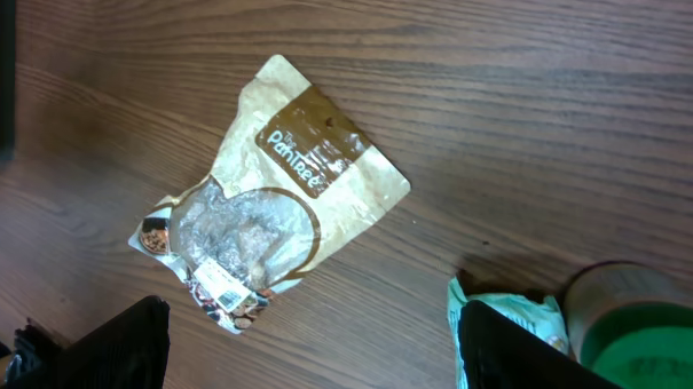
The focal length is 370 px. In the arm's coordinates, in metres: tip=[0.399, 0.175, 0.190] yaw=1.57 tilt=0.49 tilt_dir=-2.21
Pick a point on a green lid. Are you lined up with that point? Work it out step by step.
Green lid: pixel (645, 360)
Where the gripper would land: (430, 194)
Gap right in the image ≈ 0.105 m
Gap up in the image ≈ -0.052 m
Image right, in the arm's axes = (cos(yaw), sin(yaw)) = (cos(1.57), sin(1.57)) = (0.001, 1.000)
Image up, in the arm's axes = (-sin(yaw), cos(yaw)) = (-1.000, 0.001)
Move = gap right × image right + gap up × image up = 0.105 × (0.001, 1.000) + (-0.052) × (-1.000, 0.001) = (0.052, 0.105) m
Target = tip + move = (0.399, 0.175) + (0.052, 0.105) = (0.451, 0.280) m
Length of the move = √(0.052² + 0.105²) = 0.117 m
Lined up (within 0.02 m)? 0.117 ≥ 0.02, so no
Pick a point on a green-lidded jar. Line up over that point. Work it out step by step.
Green-lidded jar: pixel (628, 310)
Where the gripper would land: (430, 194)
Gap right in the image ≈ 0.103 m
Gap up in the image ≈ -0.038 m
Image right, in the arm's axes = (cos(yaw), sin(yaw)) = (cos(1.57), sin(1.57)) = (0.001, 1.000)
Image up, in the arm's axes = (-sin(yaw), cos(yaw)) = (-1.000, 0.001)
Move = gap right × image right + gap up × image up = 0.103 × (0.001, 1.000) + (-0.038) × (-1.000, 0.001) = (0.038, 0.103) m
Target = tip + move = (0.399, 0.175) + (0.038, 0.103) = (0.437, 0.278) m
Length of the move = √(0.038² + 0.103²) = 0.110 m
Already lined up (within 0.02 m)? 0.110 ≥ 0.02, so no
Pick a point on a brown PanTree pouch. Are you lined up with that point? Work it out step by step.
Brown PanTree pouch: pixel (301, 184)
Where the gripper would land: (430, 194)
Gap right in the image ≈ -0.097 m
Gap up in the image ≈ 0.003 m
Image right, in the arm's axes = (cos(yaw), sin(yaw)) = (cos(1.57), sin(1.57)) = (0.001, 1.000)
Image up, in the arm's axes = (-sin(yaw), cos(yaw)) = (-1.000, 0.001)
Move = gap right × image right + gap up × image up = -0.097 × (0.001, 1.000) + 0.003 × (-1.000, 0.001) = (-0.003, -0.097) m
Target = tip + move = (0.399, 0.175) + (-0.003, -0.097) = (0.396, 0.078) m
Length of the move = √((-0.003)² + (-0.097)²) = 0.097 m
Lined up (within 0.02 m)? 0.097 ≥ 0.02, so no
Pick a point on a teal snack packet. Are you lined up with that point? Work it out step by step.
Teal snack packet: pixel (536, 316)
Where the gripper would land: (430, 194)
Gap right in the image ≈ 0.070 m
Gap up in the image ≈ -0.063 m
Image right, in the arm's axes = (cos(yaw), sin(yaw)) = (cos(1.57), sin(1.57)) = (0.001, 1.000)
Image up, in the arm's axes = (-sin(yaw), cos(yaw)) = (-1.000, 0.001)
Move = gap right × image right + gap up × image up = 0.070 × (0.001, 1.000) + (-0.063) × (-1.000, 0.001) = (0.063, 0.070) m
Target = tip + move = (0.399, 0.175) + (0.063, 0.070) = (0.462, 0.245) m
Length of the move = √(0.063² + 0.070²) = 0.094 m
Lined up (within 0.02 m)? 0.094 ≥ 0.02, so no
